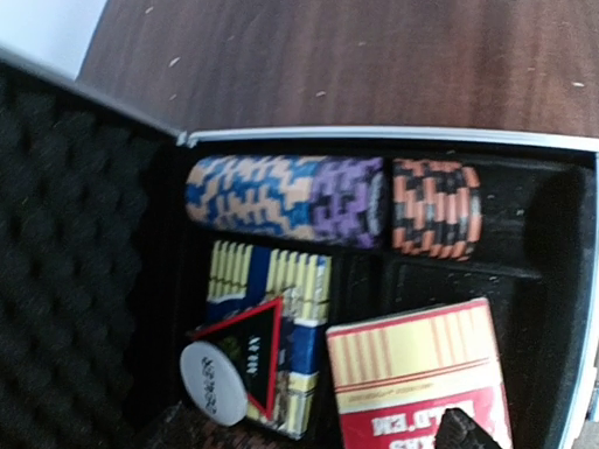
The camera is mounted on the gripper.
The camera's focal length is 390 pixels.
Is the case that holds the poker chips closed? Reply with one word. No
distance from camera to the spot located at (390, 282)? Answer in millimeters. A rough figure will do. I'd estimate 168 millimetres.
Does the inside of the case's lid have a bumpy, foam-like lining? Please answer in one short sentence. Yes, the lid has a dark, bumpy lining that looks like foam.
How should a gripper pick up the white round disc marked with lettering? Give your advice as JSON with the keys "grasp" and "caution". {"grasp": "pinch the disc by opposite points on its rim", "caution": "avoid knocking the black and red triangle beside it"}
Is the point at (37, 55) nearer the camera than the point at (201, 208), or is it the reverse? Looks like the point at (201, 208).
